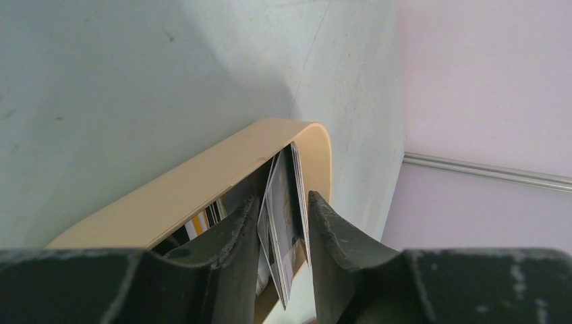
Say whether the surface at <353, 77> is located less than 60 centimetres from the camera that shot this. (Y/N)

Y

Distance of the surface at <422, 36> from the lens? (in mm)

about 501 millimetres

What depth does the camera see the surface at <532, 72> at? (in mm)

about 484 millimetres

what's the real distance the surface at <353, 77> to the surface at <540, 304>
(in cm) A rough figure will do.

about 36 centimetres

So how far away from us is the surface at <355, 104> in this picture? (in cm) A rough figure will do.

about 38 centimetres

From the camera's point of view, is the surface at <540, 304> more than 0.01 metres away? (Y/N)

Y

